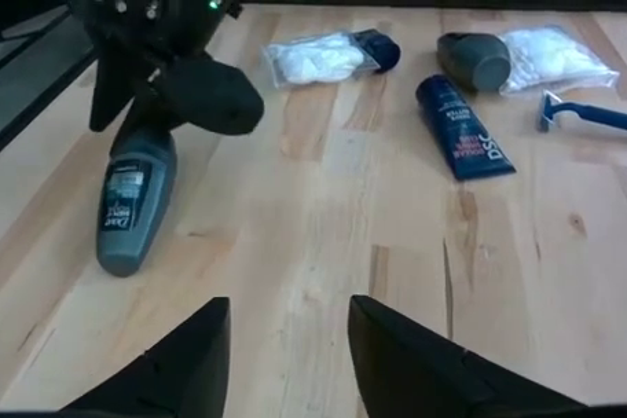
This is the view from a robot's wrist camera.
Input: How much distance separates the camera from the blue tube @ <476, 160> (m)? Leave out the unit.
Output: 0.324
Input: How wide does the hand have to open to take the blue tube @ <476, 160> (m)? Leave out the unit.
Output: 0.037
